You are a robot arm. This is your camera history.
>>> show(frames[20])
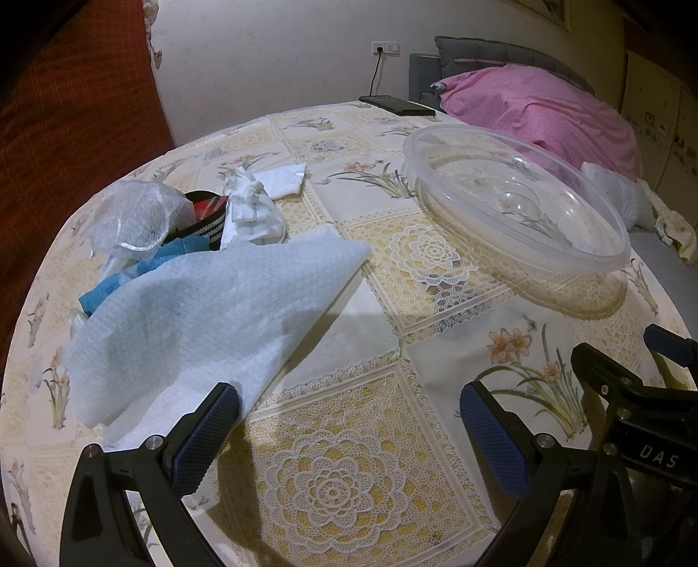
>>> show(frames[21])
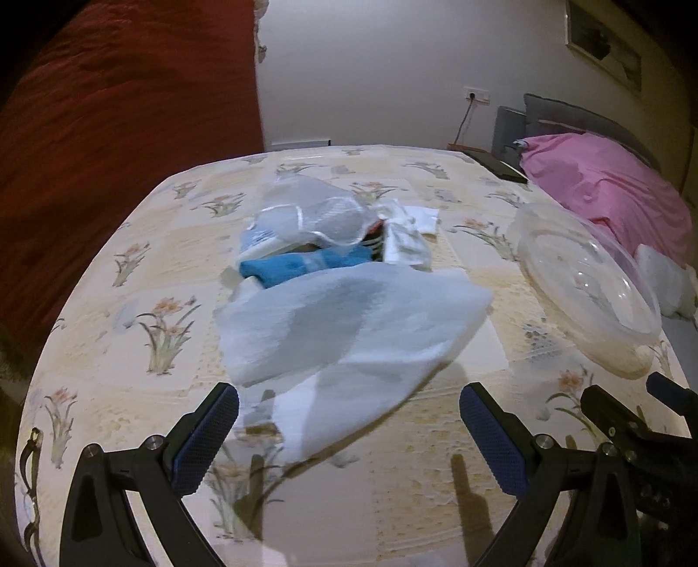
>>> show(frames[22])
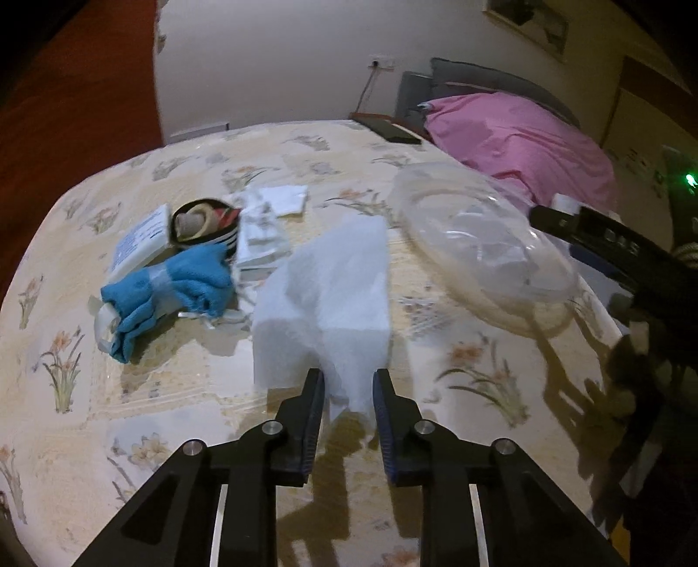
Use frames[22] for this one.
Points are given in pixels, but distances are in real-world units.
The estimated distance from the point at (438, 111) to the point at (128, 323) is 1.708 meters.
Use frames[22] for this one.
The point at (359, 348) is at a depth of 0.156 meters.
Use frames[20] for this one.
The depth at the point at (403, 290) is 0.148 meters.
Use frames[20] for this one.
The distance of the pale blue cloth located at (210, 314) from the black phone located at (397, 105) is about 0.483 meters.
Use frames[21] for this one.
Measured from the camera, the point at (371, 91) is 1.276 meters away.
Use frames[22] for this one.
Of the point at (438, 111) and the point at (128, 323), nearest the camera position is the point at (128, 323).
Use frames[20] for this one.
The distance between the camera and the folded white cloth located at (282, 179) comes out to 0.213 meters.
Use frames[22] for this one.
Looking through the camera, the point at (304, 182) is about 0.286 meters away.
